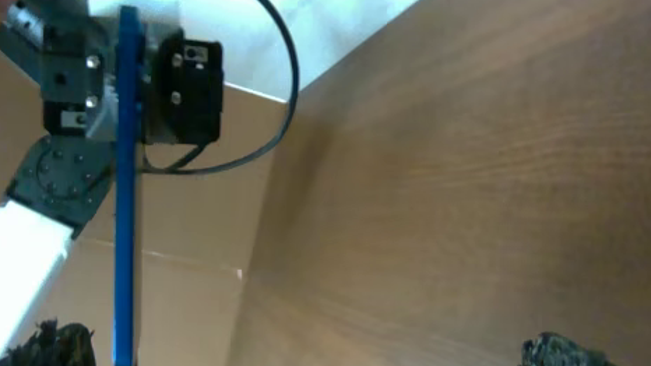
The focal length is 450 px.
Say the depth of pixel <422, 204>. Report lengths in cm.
Roughly 45.5 cm from the viewpoint.
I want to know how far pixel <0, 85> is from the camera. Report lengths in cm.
About 88.6 cm.
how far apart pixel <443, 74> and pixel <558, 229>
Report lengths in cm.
Somewhere around 23.4 cm.
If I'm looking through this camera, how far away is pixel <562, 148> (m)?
Maybe 0.315 m.
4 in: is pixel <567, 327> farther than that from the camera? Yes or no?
Yes
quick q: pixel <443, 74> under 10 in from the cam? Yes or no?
No
